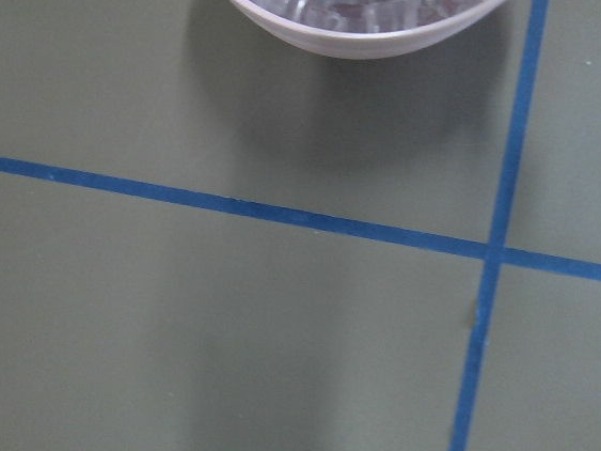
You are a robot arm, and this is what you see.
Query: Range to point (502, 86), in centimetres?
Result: 30.9 cm
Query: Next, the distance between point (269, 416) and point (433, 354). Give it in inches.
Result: 4.3 in
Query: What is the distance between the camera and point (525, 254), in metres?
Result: 0.304 m
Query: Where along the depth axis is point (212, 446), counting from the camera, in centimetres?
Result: 31.3 cm
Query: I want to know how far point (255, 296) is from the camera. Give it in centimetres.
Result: 31.5 cm
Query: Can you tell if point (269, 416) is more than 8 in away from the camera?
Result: Yep
